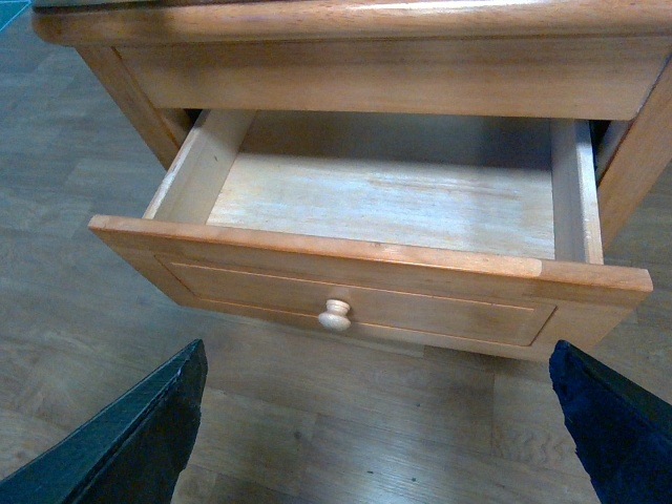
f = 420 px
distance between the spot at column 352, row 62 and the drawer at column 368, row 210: 14.8cm
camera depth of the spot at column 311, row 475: 55.7cm
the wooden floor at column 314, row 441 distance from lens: 57.8cm
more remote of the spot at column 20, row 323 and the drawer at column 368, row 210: the spot at column 20, row 323
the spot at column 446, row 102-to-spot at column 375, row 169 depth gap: 13.0cm
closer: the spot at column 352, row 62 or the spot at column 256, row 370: the spot at column 352, row 62
